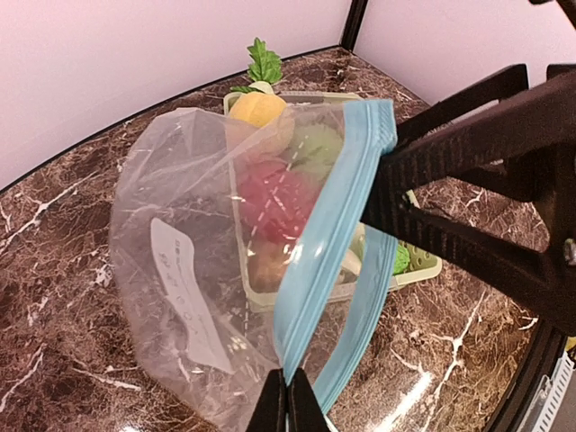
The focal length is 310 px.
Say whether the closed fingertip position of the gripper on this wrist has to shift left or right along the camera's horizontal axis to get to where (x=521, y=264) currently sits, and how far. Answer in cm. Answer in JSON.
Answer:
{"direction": "right", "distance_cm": 6.2}

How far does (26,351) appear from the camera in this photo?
256 millimetres

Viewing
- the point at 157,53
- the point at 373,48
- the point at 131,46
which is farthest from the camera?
the point at 373,48

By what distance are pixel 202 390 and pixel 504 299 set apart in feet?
1.414

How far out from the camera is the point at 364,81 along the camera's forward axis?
2.050ft

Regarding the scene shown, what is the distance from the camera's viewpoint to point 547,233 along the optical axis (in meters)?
0.459

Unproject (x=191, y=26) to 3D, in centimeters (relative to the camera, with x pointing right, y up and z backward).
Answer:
(-15.5, 33.2, -45.3)

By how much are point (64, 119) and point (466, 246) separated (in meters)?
0.550

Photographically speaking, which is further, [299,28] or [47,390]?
[299,28]

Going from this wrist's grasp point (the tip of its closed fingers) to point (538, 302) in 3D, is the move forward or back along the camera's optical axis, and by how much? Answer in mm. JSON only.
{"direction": "back", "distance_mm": 34}

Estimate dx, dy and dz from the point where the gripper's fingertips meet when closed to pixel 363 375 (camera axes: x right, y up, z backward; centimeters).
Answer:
(8.9, -12.1, -21.0)

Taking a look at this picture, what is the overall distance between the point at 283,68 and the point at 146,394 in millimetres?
624

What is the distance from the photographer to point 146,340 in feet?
0.933

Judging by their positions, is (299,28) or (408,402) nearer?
(408,402)

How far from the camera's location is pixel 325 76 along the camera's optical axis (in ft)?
2.010

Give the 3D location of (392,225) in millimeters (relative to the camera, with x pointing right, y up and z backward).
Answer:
(32, -2, -85)

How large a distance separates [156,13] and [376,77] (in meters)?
0.491

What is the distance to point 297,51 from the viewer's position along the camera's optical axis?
671 mm

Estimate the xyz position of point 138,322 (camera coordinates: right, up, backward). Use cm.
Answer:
(-15.2, -11.3, -29.4)

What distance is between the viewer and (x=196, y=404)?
26.3cm

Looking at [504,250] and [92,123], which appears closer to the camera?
[504,250]

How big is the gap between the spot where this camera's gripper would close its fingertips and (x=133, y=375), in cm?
26.4

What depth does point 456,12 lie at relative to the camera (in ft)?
1.620

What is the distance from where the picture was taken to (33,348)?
0.260m

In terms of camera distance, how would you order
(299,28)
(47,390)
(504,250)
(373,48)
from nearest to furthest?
1. (504,250)
2. (47,390)
3. (299,28)
4. (373,48)

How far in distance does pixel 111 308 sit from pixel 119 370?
0.072m

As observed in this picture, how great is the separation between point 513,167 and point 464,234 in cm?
8.0
